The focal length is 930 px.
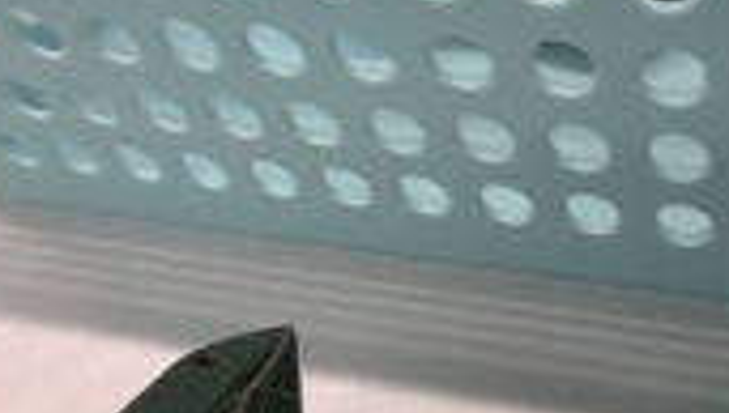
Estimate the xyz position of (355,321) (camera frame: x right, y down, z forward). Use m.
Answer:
(-0.001, 0.022, 0.177)

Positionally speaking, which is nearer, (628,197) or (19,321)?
(628,197)

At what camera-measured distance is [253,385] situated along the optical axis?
3.41 inches

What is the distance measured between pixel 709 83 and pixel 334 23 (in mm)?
53

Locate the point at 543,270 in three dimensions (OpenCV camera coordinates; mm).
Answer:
(32, 11, 164)

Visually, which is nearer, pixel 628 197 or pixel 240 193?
pixel 628 197

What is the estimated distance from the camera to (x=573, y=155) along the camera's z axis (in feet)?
0.451

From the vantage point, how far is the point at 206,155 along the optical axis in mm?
178

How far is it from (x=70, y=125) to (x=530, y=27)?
10.0 cm

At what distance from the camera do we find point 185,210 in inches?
7.81

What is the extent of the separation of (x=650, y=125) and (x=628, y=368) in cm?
4.6

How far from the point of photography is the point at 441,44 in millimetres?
133

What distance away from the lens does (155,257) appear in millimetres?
205

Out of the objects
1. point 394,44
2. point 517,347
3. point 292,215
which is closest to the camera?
point 394,44

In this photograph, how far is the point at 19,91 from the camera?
187mm

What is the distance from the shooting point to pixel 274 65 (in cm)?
14.9

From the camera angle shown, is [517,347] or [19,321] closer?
[517,347]

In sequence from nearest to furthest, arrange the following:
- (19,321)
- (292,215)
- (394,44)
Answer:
(394,44) → (292,215) → (19,321)

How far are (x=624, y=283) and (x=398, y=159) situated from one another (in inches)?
1.74

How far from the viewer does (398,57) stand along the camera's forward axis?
0.137 meters

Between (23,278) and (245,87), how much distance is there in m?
0.084

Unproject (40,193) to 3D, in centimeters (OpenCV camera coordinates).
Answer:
(-6.7, -0.2, 21.8)
